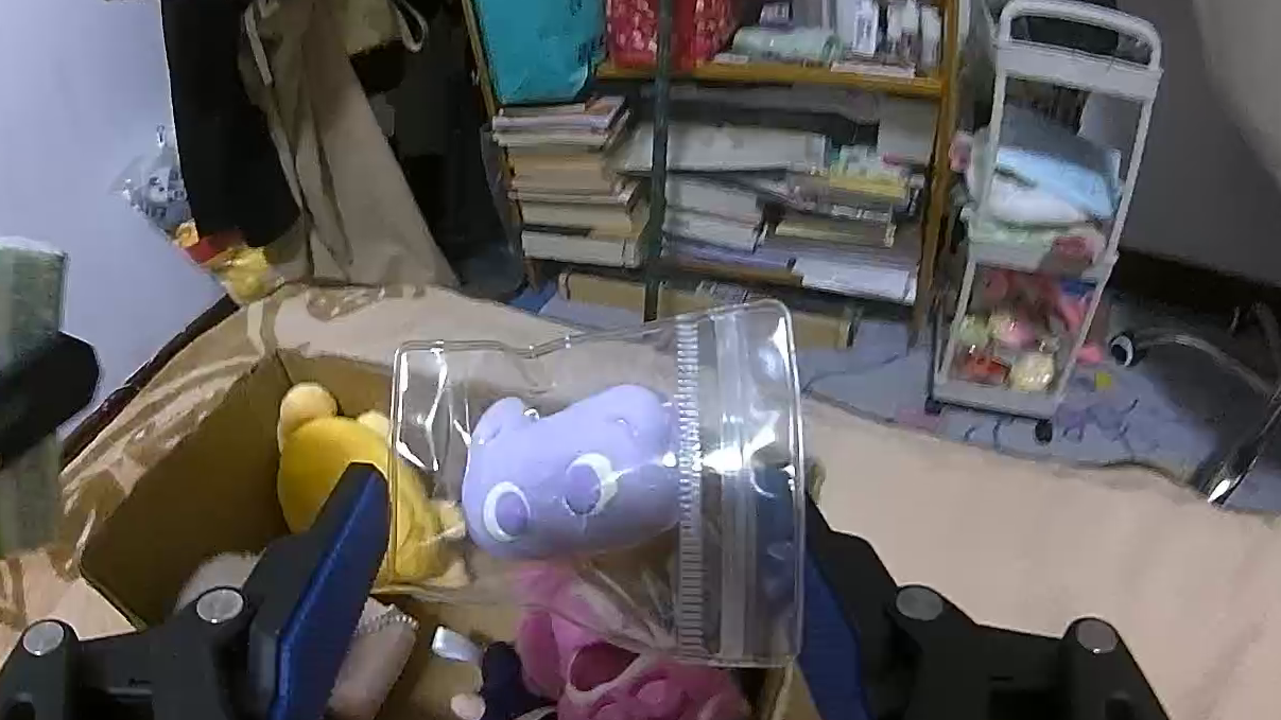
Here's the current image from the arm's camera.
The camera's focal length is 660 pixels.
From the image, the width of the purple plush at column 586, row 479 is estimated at 2.4 cm.
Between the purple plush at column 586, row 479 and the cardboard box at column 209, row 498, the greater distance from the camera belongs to the cardboard box.
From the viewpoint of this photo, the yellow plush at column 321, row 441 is 26.3 cm away.
